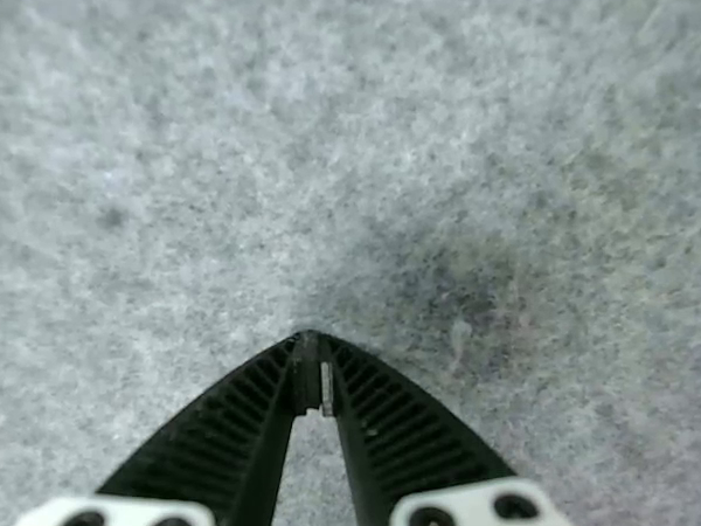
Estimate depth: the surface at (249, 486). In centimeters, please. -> 8.4 centimeters
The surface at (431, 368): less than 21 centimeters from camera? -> yes
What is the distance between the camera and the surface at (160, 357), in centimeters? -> 12.4 centimeters
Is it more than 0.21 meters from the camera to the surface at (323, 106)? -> no
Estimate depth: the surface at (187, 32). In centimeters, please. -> 9.5 centimeters
